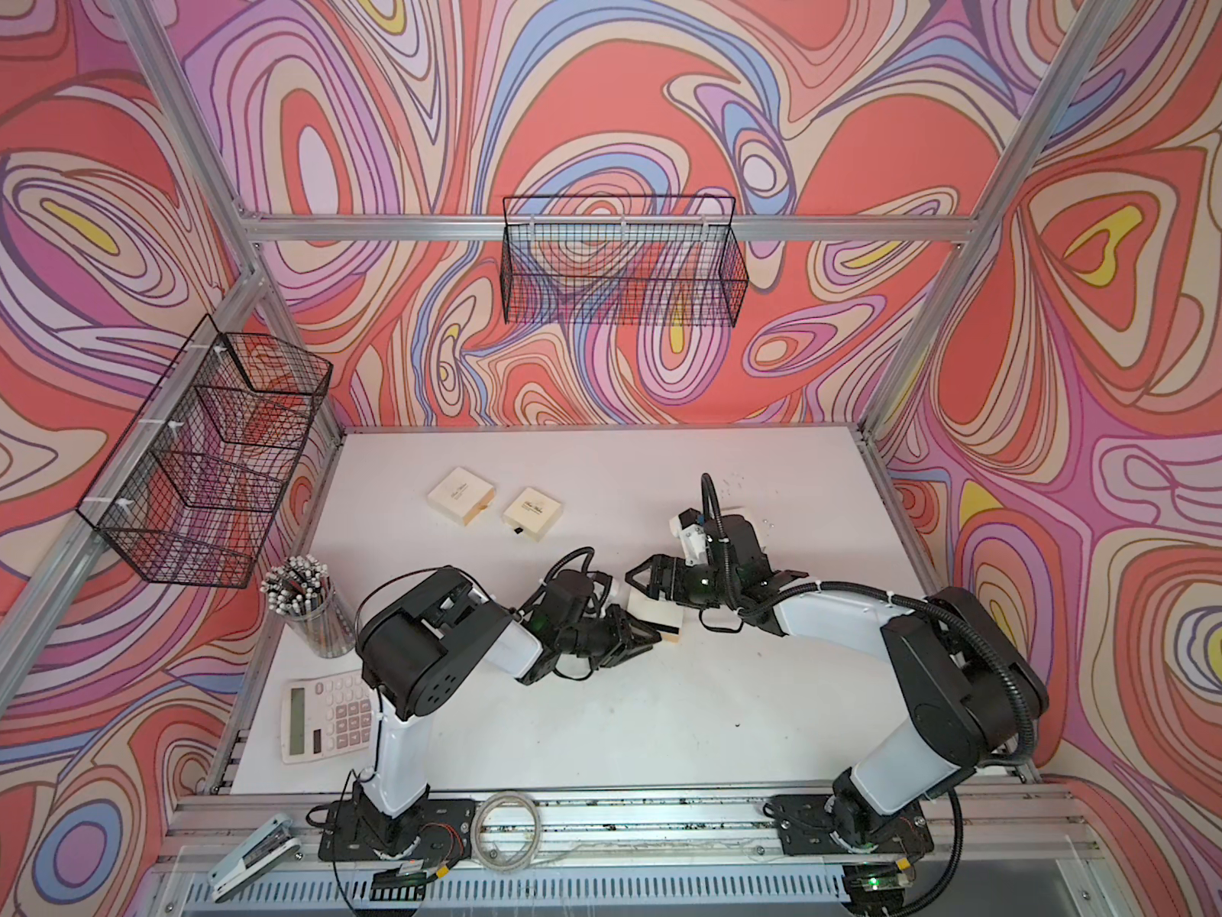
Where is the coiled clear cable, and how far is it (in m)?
(531, 811), 0.746 m
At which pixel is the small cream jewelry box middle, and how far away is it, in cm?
(531, 513), 104.3 cm
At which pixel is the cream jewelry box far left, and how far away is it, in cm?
(463, 494), 106.5 cm
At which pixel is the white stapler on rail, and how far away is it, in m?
(276, 843), 0.710 m
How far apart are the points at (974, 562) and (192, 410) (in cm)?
122.9
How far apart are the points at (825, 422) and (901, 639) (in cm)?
88.0
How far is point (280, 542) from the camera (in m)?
1.05
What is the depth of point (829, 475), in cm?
114.8
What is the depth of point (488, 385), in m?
1.18
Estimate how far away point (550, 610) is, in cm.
77.0
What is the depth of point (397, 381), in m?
1.16
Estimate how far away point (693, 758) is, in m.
0.82
